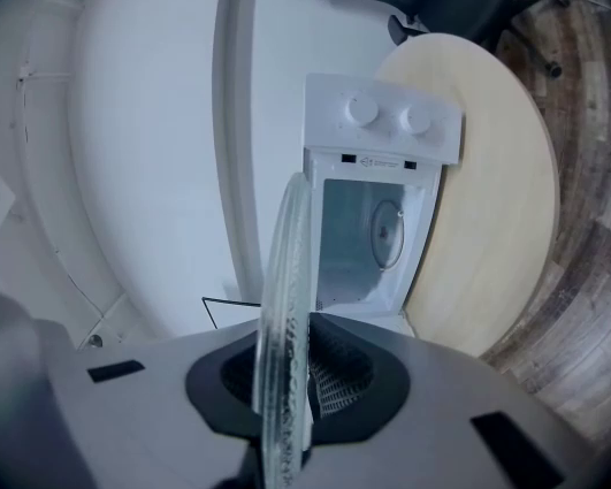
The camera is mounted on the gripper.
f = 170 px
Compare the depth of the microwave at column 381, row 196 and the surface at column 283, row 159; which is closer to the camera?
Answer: Going with the microwave at column 381, row 196.
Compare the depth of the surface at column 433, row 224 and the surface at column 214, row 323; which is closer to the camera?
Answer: Going with the surface at column 433, row 224.
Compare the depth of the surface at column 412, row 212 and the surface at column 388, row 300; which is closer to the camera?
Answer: Going with the surface at column 412, row 212.
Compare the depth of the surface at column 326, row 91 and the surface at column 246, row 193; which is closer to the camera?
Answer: Going with the surface at column 326, row 91.
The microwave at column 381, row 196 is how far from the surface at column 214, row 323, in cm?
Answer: About 151.9 cm.
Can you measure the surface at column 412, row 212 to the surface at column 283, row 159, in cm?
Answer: Close to 80.3 cm.
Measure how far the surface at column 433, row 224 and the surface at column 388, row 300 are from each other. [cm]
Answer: The distance is about 19.5 cm.
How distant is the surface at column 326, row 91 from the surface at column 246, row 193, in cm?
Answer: Just about 93.9 cm.
